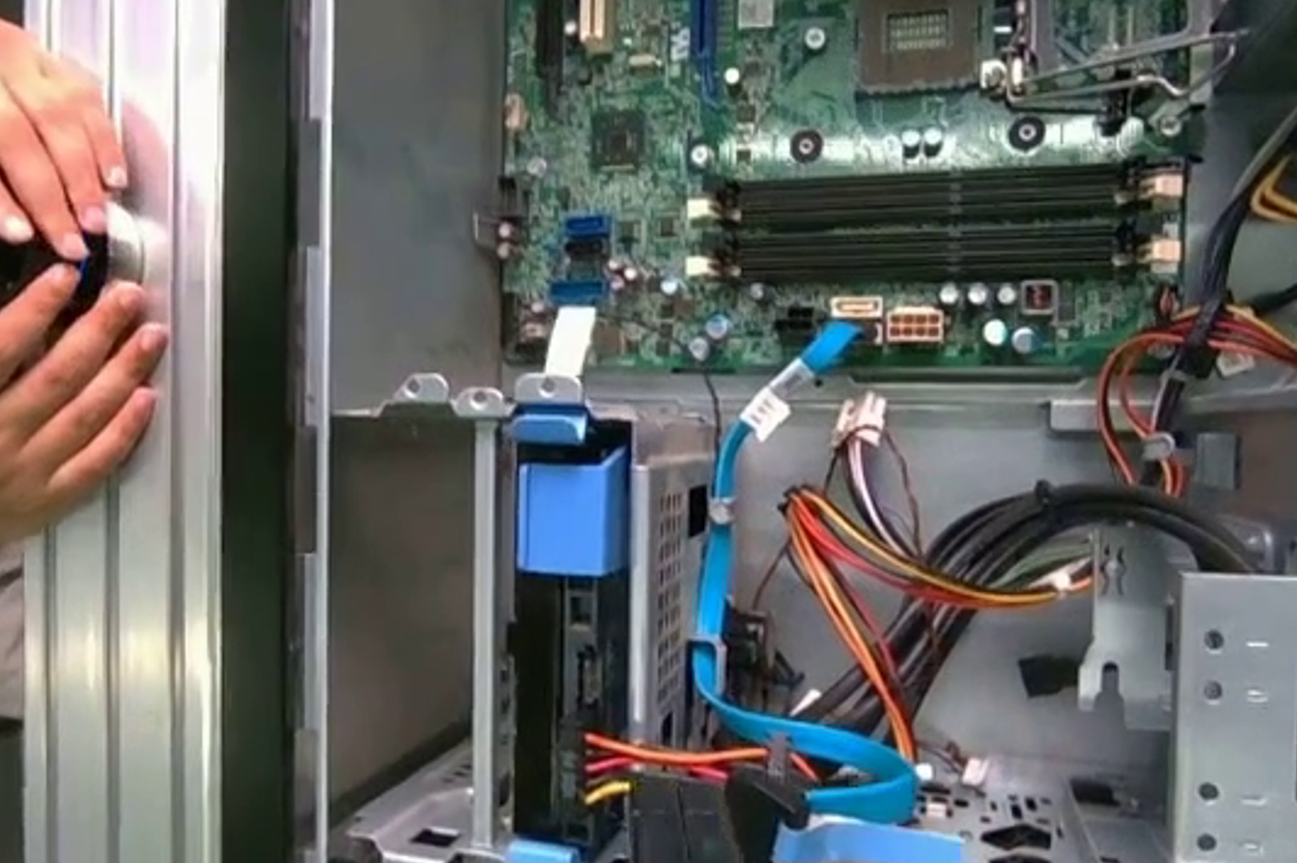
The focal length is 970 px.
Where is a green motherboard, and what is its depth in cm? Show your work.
Pixel: (761, 137)
Edge pixels: (505, 113), (1144, 113)
Span in pixels = 1144 - 505 = 639 px
Physical span ≈ 22.8 cm
Depth = focal length · physical span / span in pixels = 970 · 22.8 / 639 = 34.6 cm
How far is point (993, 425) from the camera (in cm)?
34.3
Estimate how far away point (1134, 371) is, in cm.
32.0
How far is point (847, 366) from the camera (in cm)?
35.2
